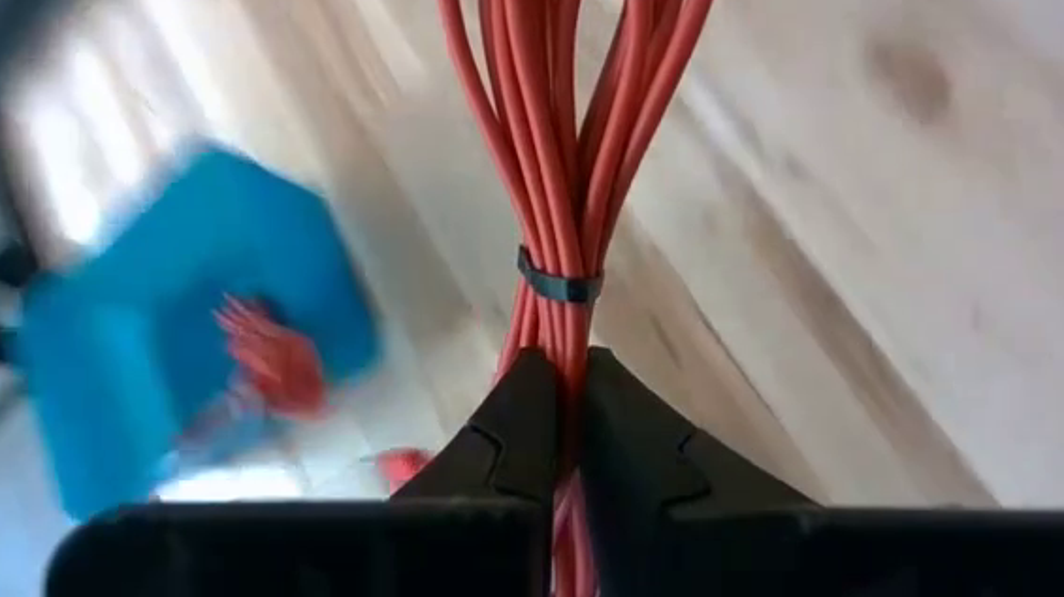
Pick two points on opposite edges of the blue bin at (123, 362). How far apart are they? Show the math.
Actual span ≈ 19.5 cm
Edges: (33, 403), (336, 227)
Span in pixels = √((336 - 33)² + (403 - 227)²) = 350 px
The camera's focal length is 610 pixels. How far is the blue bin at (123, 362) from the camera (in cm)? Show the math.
Depth = focal length × actual span / span in pixels = 610 × 19.5 / 350 = 34.0 cm
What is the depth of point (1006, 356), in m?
0.207
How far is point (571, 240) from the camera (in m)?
0.095
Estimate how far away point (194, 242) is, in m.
0.339
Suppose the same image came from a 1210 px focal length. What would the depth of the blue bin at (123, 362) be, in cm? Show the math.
Depth = focal length × actual span / span in pixels = 1210 × 19.5 / 350 = 67.4 cm
